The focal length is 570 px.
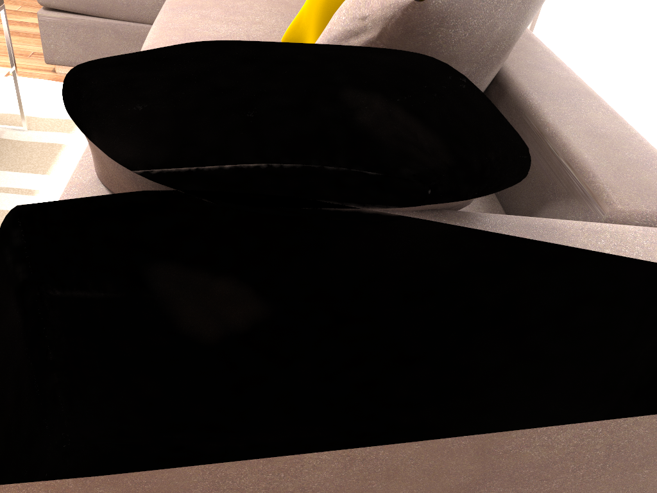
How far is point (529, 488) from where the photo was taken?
98cm

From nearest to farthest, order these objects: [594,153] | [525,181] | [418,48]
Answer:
[418,48], [594,153], [525,181]

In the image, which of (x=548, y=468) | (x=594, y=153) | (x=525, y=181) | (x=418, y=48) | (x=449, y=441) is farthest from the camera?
(x=525, y=181)

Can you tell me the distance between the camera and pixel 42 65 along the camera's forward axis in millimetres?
2852

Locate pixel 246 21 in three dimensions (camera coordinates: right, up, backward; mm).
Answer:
(-295, 805, -2038)

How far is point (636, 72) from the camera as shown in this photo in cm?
170

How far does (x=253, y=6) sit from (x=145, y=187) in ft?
4.92

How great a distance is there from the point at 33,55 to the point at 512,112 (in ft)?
8.48

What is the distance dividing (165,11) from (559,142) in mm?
1534

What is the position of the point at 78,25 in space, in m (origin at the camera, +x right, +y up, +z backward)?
(-1.16, 1.03, -2.64)

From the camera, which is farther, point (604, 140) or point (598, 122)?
point (598, 122)

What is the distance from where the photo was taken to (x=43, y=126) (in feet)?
7.77

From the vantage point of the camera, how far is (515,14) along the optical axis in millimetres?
1151

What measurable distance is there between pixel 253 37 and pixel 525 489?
5.25ft

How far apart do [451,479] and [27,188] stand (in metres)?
1.77

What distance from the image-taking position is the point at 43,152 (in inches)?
87.4

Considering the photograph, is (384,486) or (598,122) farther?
(598,122)

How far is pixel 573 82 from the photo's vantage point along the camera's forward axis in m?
1.48

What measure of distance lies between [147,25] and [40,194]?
109 centimetres

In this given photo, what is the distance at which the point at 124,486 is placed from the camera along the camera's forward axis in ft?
2.92

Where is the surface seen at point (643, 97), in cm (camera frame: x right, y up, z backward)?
(92, 44, -166)

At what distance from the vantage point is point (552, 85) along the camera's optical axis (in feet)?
4.73
